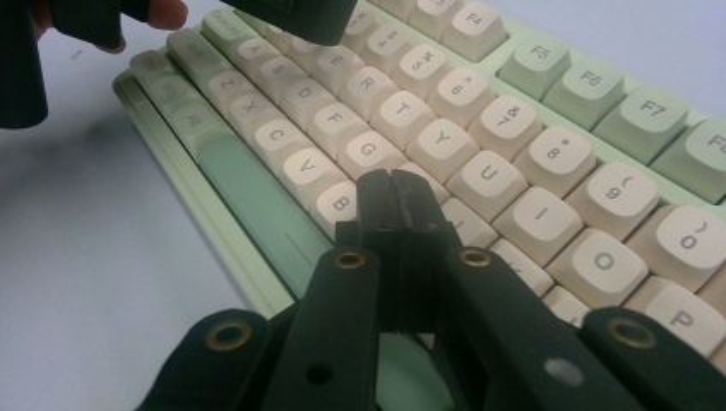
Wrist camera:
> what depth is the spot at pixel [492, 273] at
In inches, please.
Roughly 2.7 inches.
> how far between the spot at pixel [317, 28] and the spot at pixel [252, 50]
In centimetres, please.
Around 5.2 centimetres.
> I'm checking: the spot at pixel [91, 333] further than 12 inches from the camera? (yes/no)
No.
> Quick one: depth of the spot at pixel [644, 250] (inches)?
Looks like 3.7 inches.
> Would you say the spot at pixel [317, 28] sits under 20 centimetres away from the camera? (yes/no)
Yes.
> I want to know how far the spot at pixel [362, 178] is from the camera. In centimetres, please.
About 9.8 centimetres.
